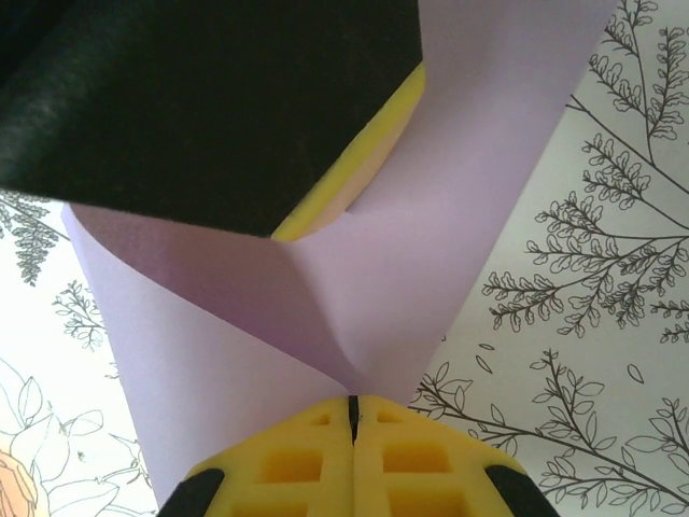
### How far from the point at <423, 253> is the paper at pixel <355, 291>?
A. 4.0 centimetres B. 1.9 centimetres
B

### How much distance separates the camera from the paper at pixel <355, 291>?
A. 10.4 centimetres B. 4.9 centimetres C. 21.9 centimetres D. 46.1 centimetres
A

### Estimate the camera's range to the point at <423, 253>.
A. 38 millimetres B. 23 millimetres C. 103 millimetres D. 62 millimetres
C

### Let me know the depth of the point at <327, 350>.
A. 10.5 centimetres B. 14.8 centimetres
A

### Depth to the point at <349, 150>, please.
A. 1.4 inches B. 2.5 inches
B

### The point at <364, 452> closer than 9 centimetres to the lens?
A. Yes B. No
A

